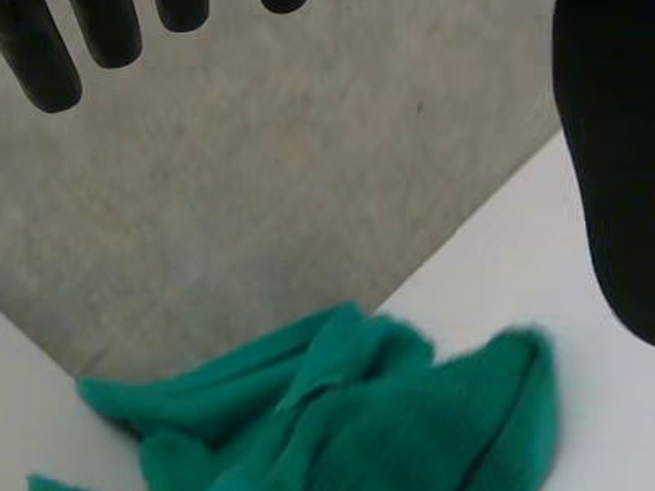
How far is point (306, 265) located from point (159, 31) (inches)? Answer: Roughly 8.6 inches.
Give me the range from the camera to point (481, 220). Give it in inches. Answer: Roughly 21.3 inches.
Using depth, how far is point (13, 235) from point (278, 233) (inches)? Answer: Roughly 8.1 inches.
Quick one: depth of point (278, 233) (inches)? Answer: Roughly 20.7 inches.
